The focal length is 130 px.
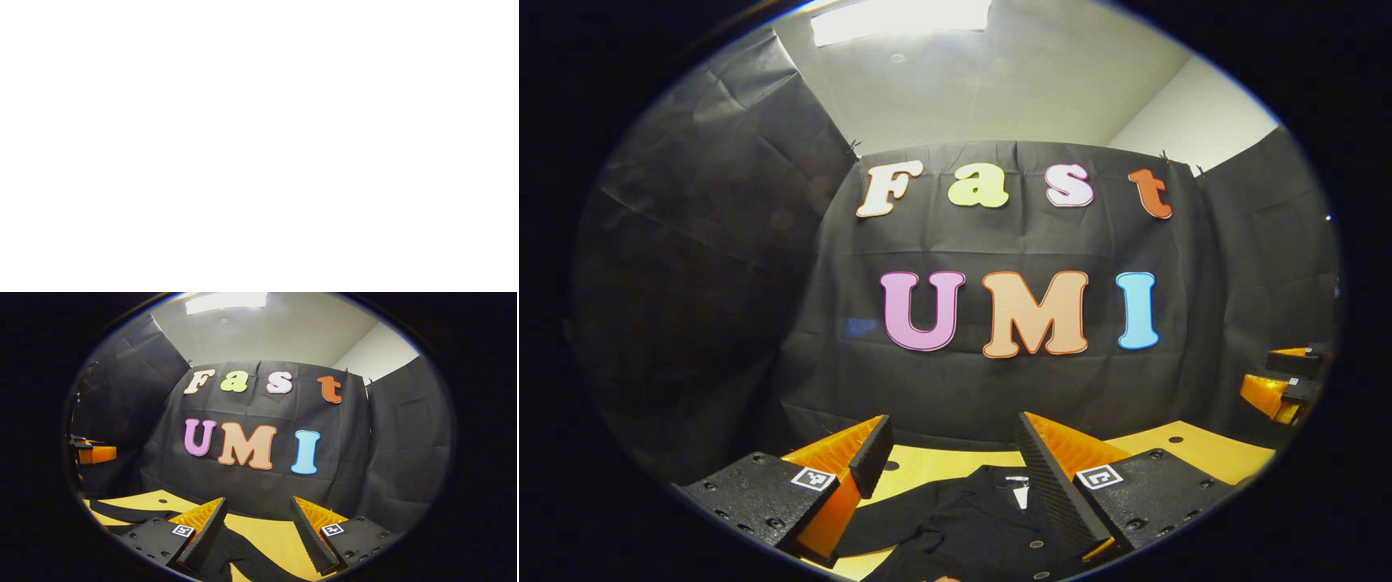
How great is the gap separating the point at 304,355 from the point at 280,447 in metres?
1.777

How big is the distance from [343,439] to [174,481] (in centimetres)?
126.7

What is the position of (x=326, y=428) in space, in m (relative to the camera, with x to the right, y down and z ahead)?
(0.451, -0.152, 0.763)

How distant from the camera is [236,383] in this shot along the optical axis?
3.095 feet

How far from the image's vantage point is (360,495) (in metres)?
0.637

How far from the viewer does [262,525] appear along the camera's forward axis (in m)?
0.581

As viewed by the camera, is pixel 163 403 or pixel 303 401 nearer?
pixel 303 401

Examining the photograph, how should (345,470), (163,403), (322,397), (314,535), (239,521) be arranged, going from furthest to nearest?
(163,403)
(322,397)
(345,470)
(239,521)
(314,535)

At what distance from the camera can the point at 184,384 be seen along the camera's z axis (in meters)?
1.020

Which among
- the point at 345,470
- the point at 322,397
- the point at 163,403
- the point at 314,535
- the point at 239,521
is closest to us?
the point at 314,535

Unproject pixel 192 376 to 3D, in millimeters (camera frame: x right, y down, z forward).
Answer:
(-644, -834, 1030)

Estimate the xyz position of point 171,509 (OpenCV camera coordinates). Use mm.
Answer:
(-463, 370, 543)

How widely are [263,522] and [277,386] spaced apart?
3.343ft

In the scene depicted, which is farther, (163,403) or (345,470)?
(163,403)

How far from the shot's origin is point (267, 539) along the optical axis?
1.486 feet

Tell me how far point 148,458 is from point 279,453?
1.149m

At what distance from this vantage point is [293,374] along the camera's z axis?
86.8cm

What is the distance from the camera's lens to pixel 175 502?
63.6 cm

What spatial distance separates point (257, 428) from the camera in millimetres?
848

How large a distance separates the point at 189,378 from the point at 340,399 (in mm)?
1370

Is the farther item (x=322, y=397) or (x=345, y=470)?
(x=322, y=397)

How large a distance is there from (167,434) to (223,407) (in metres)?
0.557

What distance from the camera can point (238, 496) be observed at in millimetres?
800
